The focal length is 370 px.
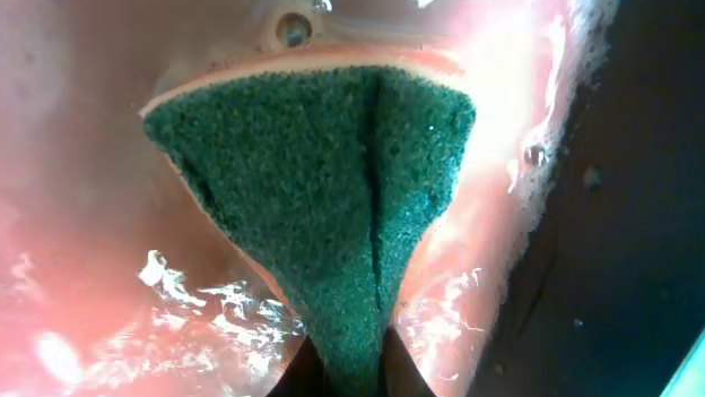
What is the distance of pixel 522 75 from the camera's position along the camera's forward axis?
0.077 metres

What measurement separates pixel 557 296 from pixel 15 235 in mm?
129

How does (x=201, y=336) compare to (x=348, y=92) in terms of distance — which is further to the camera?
(x=201, y=336)

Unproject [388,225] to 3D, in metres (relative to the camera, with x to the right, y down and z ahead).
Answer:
(0.007, 0.005, 0.067)

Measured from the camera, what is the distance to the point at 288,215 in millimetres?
64

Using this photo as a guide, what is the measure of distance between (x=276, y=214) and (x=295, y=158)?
1.0 cm

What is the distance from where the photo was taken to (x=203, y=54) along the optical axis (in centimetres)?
7.0

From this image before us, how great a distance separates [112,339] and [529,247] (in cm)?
11.2

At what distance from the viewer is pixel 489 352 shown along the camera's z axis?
10.7 cm

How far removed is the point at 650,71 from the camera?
2.90 inches

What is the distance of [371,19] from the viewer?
70mm

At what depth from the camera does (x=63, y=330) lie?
0.305 feet

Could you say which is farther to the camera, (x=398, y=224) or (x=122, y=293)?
(x=122, y=293)

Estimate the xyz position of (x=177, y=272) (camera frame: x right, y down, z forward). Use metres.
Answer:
(-0.042, 0.018, 0.088)

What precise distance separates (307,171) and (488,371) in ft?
0.287

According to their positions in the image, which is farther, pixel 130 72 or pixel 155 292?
pixel 155 292

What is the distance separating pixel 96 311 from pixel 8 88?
5.4 centimetres

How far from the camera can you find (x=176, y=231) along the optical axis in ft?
0.275

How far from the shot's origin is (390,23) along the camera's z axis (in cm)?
7.1

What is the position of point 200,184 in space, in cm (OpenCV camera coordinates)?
(-2.6, -0.2, 6.3)

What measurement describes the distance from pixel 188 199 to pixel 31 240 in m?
0.037
